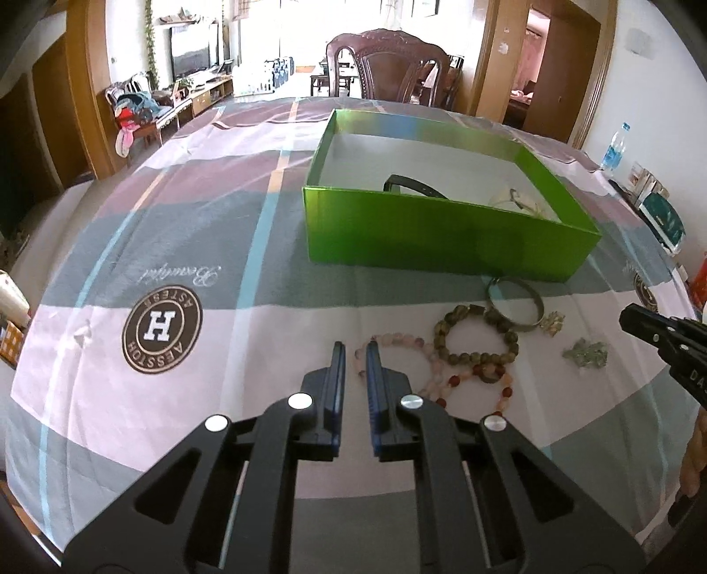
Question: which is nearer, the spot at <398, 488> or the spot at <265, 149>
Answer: spot at <398, 488>

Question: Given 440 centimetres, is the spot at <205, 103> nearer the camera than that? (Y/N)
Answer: Y

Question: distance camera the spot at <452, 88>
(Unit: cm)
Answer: 191.3

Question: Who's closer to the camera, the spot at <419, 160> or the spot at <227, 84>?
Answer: spot at <419, 160>

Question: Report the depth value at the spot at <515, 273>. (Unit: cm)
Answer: 22.4

